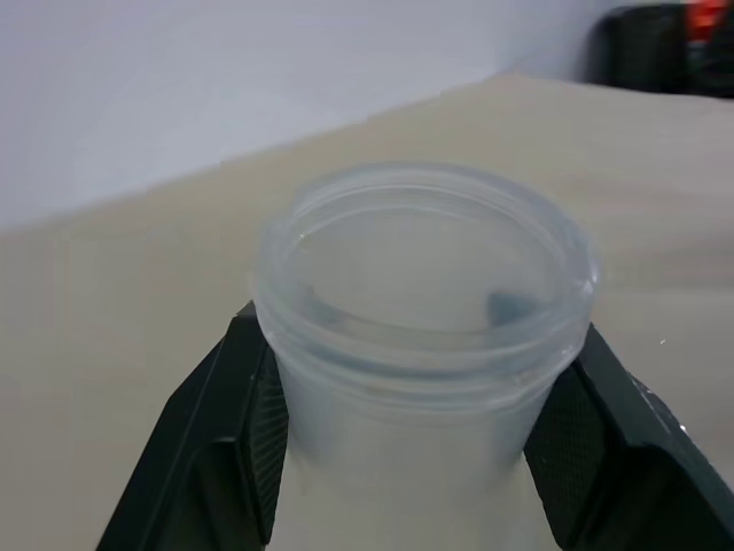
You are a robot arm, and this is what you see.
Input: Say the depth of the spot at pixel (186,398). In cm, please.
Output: 6.3 cm
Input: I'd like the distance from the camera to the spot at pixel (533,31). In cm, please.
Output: 82.1 cm
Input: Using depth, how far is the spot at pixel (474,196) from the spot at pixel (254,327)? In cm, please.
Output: 4.4 cm
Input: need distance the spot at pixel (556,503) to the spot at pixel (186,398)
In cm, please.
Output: 5.8 cm
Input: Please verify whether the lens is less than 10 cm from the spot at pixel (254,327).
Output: Yes
